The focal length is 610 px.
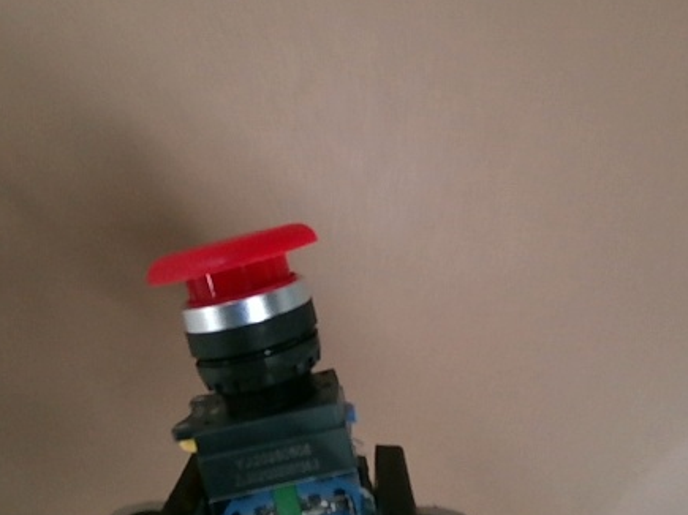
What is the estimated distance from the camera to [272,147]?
12.70 inches

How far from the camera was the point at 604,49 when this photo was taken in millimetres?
334

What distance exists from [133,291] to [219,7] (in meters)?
0.154

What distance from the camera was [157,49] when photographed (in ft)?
1.010

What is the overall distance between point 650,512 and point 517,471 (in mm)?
98

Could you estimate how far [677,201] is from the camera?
35.4cm

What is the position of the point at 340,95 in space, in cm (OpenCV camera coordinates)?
(-0.2, -8.5, 32.2)

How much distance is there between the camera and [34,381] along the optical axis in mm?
329

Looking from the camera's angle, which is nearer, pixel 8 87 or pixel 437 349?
pixel 8 87

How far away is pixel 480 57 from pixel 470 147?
48mm

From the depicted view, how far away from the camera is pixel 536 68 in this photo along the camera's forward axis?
33.2 cm

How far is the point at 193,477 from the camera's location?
13.8cm

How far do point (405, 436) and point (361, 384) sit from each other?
4.3 cm

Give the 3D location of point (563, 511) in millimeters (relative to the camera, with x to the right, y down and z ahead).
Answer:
(138, 160, 382)

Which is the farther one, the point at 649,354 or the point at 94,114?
the point at 649,354

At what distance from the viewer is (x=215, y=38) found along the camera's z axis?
310 millimetres

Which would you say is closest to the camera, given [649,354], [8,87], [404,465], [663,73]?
[404,465]

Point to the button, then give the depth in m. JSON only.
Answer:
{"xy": [233, 259], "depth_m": 0.128}
